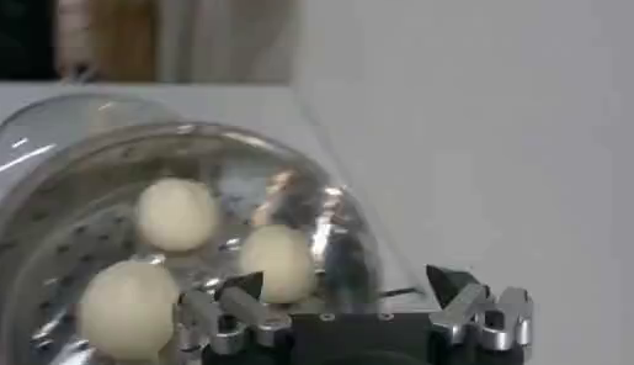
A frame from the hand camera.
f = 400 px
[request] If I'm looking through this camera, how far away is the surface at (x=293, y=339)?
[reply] 12.4 cm
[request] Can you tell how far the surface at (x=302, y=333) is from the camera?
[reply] 12.6 cm
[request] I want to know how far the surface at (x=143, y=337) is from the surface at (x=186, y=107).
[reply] 58.6 cm
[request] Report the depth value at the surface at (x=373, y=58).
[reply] 66.2 cm
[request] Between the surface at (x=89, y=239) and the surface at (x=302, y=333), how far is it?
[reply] 32.2 cm
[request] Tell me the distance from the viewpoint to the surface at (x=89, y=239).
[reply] 37.4 cm
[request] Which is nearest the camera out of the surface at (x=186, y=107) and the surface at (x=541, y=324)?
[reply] The surface at (x=541, y=324)
